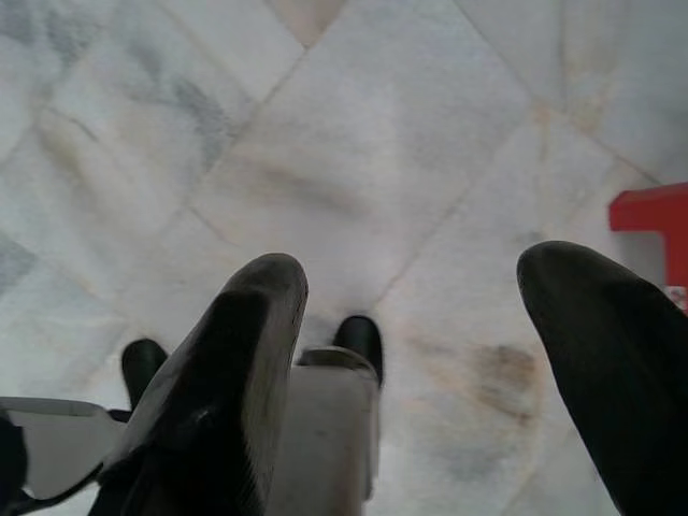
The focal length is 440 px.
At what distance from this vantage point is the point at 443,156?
2.061ft

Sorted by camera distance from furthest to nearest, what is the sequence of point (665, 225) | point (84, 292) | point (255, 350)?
point (84, 292) > point (665, 225) > point (255, 350)

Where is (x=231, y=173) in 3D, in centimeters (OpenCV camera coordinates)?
(-16.7, -11.8, 64.4)

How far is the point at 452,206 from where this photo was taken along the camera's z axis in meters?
0.625

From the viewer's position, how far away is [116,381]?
644 mm

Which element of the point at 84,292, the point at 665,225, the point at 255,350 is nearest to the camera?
the point at 255,350

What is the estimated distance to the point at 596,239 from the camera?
61.4 cm

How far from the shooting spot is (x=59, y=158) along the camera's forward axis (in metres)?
0.660

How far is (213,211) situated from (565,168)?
515 mm

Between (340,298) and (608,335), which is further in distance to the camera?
(340,298)

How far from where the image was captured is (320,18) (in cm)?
64.5

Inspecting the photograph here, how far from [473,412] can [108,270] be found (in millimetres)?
575

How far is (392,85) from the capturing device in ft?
2.084

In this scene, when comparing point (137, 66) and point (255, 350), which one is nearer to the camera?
point (255, 350)

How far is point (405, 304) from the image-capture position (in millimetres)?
624

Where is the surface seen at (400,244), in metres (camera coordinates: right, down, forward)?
(0.080, -0.012, 0.626)

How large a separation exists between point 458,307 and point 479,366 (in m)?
0.088

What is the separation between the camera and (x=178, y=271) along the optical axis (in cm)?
64.2

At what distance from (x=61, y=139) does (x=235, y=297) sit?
2.433ft

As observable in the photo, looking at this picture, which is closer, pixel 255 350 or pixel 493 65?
pixel 255 350

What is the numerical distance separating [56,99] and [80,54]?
78 millimetres

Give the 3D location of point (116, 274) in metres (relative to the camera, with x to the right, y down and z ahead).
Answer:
(-0.341, 0.032, 0.647)

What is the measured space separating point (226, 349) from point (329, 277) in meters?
0.570
